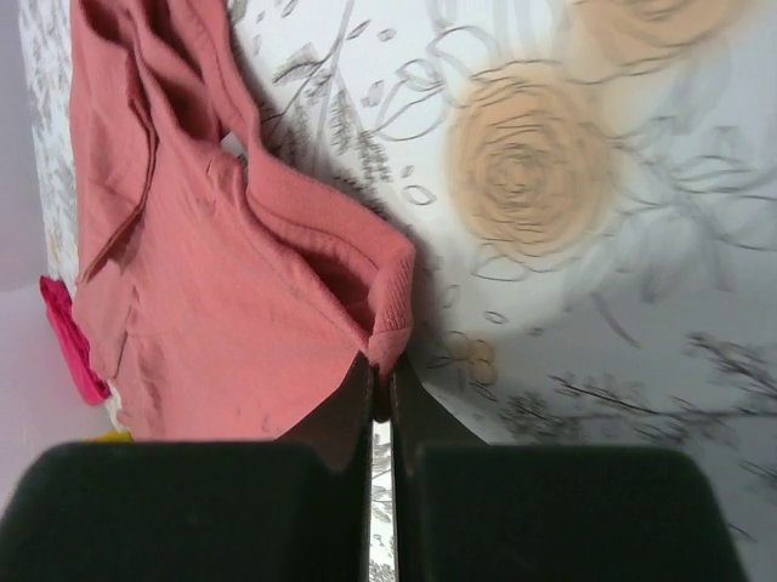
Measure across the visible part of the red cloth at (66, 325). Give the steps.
True size ~ 21.5 cm
Opposite edges: (46, 276), (98, 403)
Size in pixels = sqrt((98 - 46)**2 + (403 - 276)**2) = 137 px
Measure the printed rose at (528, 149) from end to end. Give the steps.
True size ~ 3.9 cm
Opposite edges: (523, 64), (535, 256)
Size in pixels = sqrt((535 - 523)**2 + (256 - 64)**2) = 192 px
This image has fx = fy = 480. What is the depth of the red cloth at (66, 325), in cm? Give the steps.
Depth = focal length * true size / size in pixels = 480 * 21.5 / 137 = 75.3 cm
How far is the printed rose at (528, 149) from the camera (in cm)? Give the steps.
Depth = focal length * true size / size in pixels = 480 * 3.9 / 192 = 9.8 cm
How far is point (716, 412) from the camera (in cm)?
8.6
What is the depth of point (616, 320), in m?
0.095
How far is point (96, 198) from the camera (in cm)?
27.7
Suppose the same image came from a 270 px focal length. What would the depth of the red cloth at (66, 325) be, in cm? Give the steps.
Depth = focal length * true size / size in pixels = 270 * 21.5 / 137 = 42.4 cm
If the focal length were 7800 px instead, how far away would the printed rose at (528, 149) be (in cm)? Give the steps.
Depth = focal length * true size / size in pixels = 7800 * 3.9 / 192 = 158.4 cm
